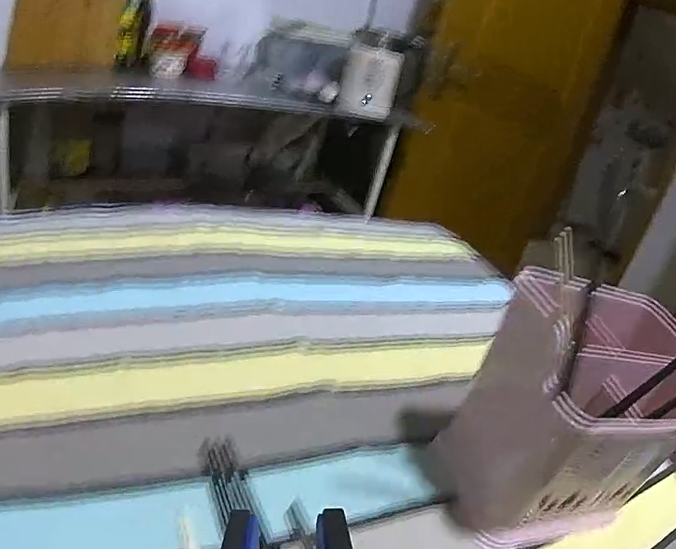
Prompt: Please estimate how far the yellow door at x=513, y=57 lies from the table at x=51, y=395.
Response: roughly 1.706 metres

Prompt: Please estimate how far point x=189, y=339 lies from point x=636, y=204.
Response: roughly 4.214 metres

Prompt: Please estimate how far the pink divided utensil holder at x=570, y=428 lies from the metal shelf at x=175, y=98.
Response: roughly 1.088 metres

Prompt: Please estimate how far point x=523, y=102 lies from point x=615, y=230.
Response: roughly 2.563 metres

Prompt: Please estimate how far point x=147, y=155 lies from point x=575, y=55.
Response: roughly 1.556 metres

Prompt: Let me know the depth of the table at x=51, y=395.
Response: roughly 0.281 metres

